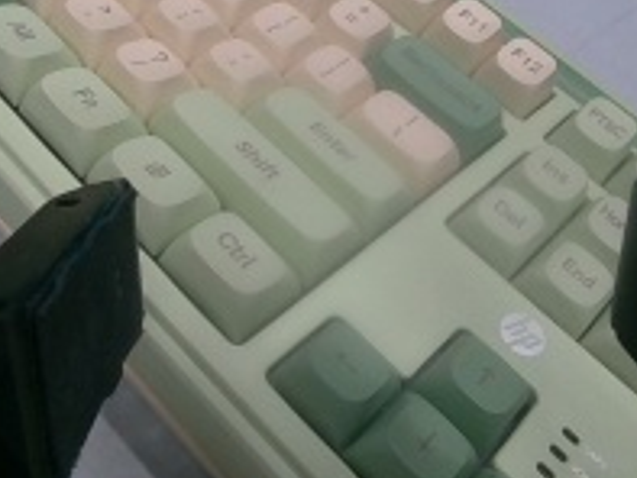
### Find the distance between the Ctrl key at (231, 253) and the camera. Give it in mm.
About 133 mm

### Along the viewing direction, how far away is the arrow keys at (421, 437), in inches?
About 4.8 in

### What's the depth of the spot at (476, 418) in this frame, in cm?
About 12.9 cm

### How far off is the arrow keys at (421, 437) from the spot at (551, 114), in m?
About 0.108 m

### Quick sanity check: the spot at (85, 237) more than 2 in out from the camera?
Yes

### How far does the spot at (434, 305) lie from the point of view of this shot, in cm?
About 14.6 cm

